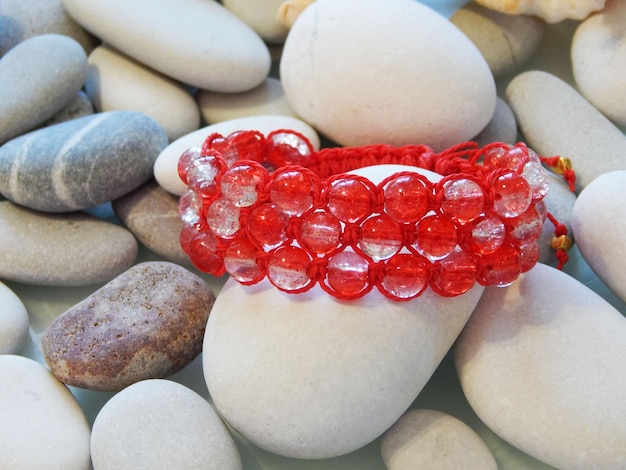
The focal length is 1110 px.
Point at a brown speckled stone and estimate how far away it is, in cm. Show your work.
Location: (130, 329)
Endpoints: (48, 365), (212, 291)
Size in pixels = √((212 − 48)² + (365 − 291)²) = 180 px
True size ≈ 3.2 cm
Depth = focal length × true size / size in pixels = 1110 × 3.2 / 180 = 19.7 cm
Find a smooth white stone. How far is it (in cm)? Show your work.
Location: (322, 363)
Endpoints: (206, 381), (454, 339)
Size in pixels = √((454 − 206)² + (381 − 339)²) = 252 px
True size ≈ 4.3 cm
Depth = focal length × true size / size in pixels = 1110 × 4.3 / 252 = 18.9 cm
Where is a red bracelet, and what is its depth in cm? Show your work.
Location: (361, 214)
Endpoints: (181, 208), (562, 226)
Size in pixels = √((562 − 181)² + (226 − 208)²) = 381 px
True size ≈ 6.6 cm
Depth = focal length × true size / size in pixels = 1110 × 6.6 / 381 = 19.2 cm
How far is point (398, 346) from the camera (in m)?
0.19
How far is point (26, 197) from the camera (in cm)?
22.5
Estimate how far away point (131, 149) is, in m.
0.23
